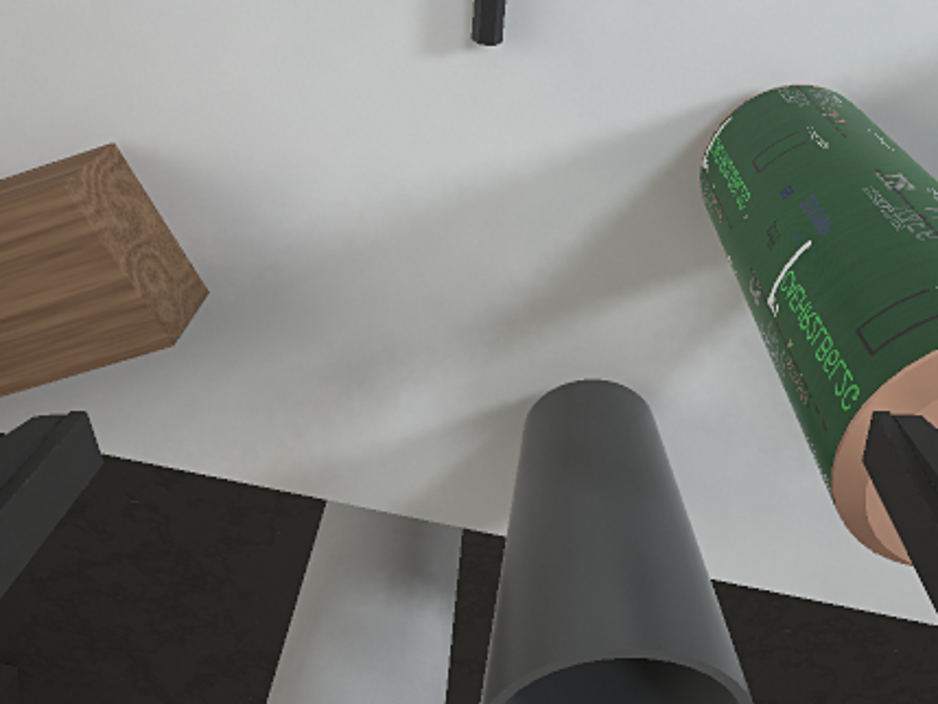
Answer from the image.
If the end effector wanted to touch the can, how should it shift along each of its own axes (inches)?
Right by 2.6 inches / up by 0.0 inches / forward by 1.1 inches
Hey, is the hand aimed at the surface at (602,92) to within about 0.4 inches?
No
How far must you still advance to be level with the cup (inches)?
2.1 inches
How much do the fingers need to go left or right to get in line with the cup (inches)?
Right by 0.7 inches
